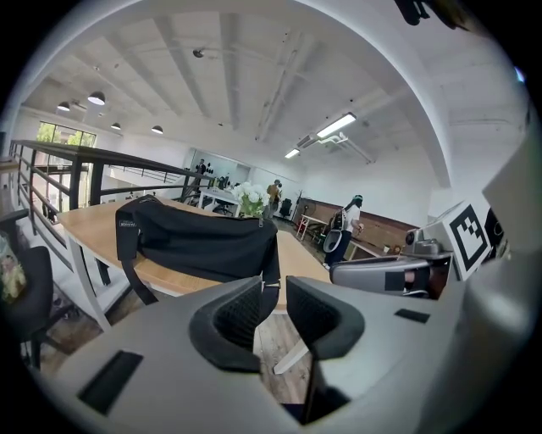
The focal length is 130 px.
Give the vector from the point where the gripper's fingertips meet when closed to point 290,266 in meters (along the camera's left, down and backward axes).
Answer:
(-0.078, 0.168, -0.415)

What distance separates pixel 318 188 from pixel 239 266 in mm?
4825

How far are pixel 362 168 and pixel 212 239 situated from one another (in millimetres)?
4034

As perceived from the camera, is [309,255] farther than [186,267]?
Yes

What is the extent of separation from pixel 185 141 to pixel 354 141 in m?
6.223

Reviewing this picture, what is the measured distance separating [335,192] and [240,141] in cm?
446.2

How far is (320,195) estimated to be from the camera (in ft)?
14.524

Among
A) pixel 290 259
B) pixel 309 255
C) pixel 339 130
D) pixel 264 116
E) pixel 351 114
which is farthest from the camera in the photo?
pixel 264 116

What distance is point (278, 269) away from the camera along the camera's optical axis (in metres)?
0.342

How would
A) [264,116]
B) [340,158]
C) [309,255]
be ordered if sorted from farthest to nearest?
[340,158], [264,116], [309,255]

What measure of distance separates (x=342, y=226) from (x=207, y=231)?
2.430m

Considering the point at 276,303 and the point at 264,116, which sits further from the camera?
the point at 264,116

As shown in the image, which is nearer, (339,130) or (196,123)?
(339,130)

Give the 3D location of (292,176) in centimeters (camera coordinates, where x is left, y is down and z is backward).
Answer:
(-98.5, -176.7, -565.4)

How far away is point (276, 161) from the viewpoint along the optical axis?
5.496 m

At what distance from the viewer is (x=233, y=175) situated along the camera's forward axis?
5474mm

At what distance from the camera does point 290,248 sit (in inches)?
29.11

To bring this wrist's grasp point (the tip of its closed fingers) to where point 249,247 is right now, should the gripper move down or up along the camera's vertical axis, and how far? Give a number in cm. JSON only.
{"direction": "down", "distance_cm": 2.7}

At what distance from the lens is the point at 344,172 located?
11.842ft

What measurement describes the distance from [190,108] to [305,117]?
174.56 inches

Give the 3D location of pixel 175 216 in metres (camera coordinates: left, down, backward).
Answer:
(0.252, 0.003, -0.293)

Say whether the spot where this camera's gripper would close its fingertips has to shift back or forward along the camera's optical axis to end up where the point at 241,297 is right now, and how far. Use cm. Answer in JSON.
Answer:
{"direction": "back", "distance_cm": 3.4}

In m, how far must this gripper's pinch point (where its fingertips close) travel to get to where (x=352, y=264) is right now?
0.077

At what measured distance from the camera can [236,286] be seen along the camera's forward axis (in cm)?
8.6

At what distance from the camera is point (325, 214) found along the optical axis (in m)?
3.966

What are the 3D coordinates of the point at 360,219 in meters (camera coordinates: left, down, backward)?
(-2.255, 0.096, -2.844)

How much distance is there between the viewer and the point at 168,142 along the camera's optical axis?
4249 millimetres
